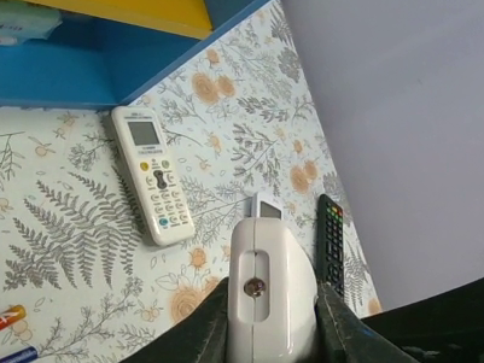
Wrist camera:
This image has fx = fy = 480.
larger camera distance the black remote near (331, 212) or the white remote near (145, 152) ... the black remote
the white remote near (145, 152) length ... 13.0 centimetres
